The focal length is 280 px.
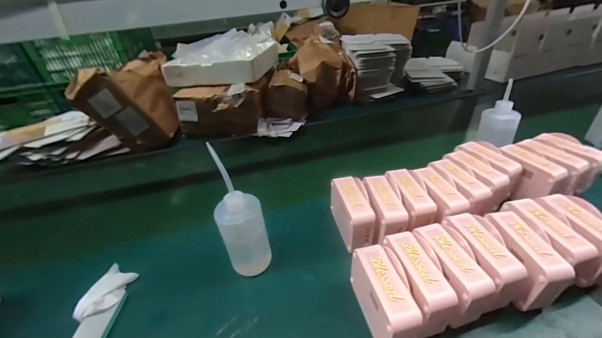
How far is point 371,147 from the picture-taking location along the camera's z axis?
40.77 inches

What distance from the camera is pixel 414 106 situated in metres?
1.010

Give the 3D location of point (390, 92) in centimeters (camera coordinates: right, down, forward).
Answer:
(34.9, -29.9, 108.6)

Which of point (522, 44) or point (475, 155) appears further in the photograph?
point (522, 44)

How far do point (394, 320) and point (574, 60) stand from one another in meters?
1.474

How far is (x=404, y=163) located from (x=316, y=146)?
344mm

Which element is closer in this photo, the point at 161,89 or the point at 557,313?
the point at 557,313

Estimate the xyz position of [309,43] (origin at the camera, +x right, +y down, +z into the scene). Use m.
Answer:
(0.033, -0.480, 1.062)

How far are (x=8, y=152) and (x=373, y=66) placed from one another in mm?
1169

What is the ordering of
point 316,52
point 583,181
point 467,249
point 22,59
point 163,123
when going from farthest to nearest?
point 22,59 → point 316,52 → point 163,123 → point 583,181 → point 467,249

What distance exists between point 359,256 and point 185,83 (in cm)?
80.2

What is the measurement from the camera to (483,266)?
389 millimetres

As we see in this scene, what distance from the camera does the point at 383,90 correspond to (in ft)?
3.521

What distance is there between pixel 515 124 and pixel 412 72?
0.587m

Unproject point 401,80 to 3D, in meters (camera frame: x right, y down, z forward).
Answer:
(0.402, -0.357, 1.111)

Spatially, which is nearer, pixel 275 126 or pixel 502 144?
pixel 502 144

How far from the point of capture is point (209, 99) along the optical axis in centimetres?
87.3

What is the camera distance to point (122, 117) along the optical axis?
0.804 meters

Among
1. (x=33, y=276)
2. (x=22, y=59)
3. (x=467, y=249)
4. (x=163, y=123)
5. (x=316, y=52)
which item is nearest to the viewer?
(x=467, y=249)

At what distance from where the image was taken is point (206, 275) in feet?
2.272

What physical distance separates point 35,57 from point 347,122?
140.5 cm

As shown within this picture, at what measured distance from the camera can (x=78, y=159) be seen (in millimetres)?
824

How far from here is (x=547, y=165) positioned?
1.762 ft
